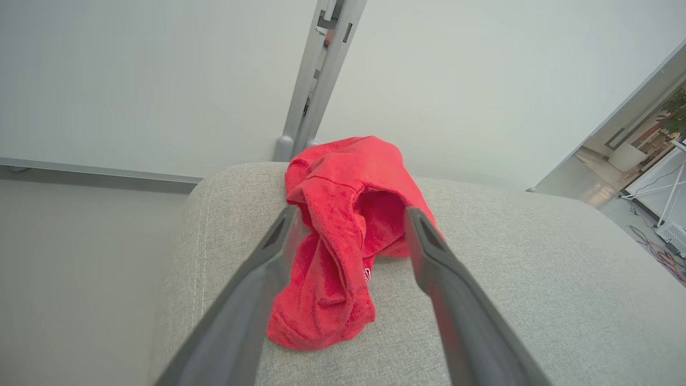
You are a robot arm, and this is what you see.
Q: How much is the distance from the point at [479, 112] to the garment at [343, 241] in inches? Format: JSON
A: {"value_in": 27.8}
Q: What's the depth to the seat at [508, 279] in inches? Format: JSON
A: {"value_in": 12.1}
